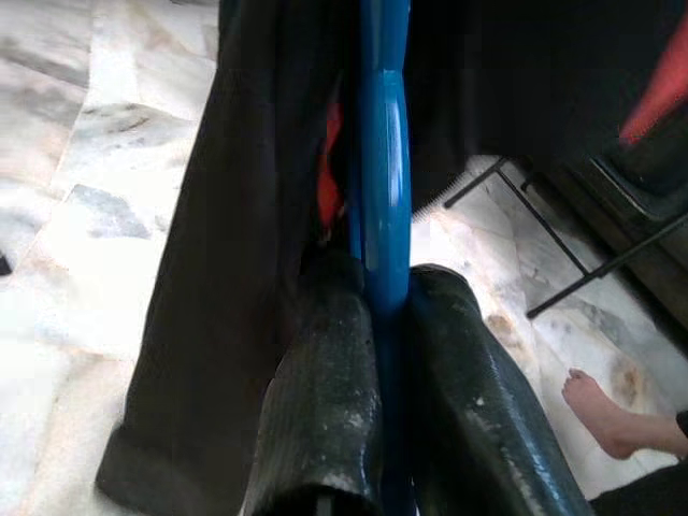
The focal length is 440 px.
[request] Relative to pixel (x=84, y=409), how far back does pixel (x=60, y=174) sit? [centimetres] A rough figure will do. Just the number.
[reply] 21
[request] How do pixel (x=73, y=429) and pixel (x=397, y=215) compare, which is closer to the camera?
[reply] pixel (x=397, y=215)
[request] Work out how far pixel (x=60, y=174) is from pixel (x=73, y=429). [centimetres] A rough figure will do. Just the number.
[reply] 53
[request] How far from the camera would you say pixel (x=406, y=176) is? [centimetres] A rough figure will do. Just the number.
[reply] 8
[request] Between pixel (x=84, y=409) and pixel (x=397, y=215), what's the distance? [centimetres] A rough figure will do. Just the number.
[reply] 81
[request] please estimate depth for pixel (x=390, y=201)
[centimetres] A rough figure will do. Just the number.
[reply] 8
